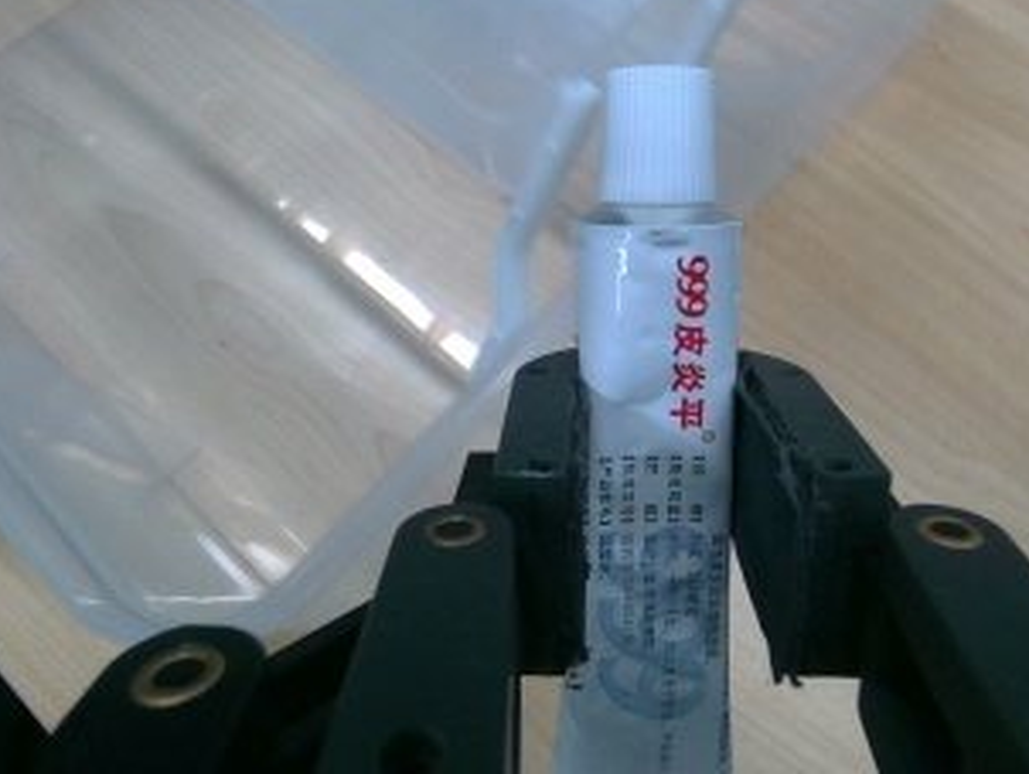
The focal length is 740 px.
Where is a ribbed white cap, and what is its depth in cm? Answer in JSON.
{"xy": [659, 168], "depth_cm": 9.1}
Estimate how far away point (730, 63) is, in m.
0.325
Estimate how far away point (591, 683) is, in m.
0.095
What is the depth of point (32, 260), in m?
0.289
